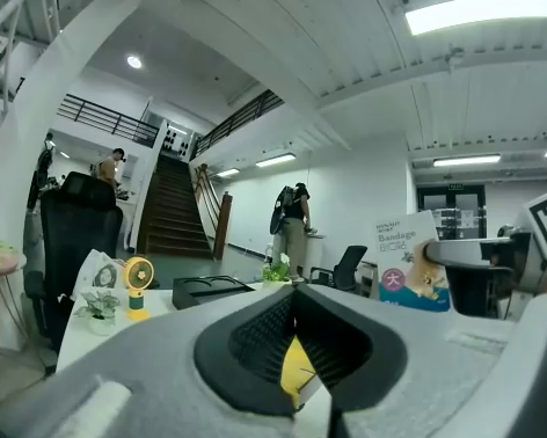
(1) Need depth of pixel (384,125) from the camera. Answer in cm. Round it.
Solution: About 224 centimeters
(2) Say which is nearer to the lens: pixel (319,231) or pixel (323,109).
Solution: Pixel (323,109)
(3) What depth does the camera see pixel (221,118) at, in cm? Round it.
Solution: About 623 centimeters
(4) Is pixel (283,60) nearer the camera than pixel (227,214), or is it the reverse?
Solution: Pixel (283,60)
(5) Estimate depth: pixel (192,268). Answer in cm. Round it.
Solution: About 248 centimeters
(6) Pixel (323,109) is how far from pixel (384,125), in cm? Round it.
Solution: About 115 centimeters
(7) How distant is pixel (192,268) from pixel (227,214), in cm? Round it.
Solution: About 124 centimeters
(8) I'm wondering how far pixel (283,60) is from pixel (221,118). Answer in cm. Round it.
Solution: About 560 centimeters
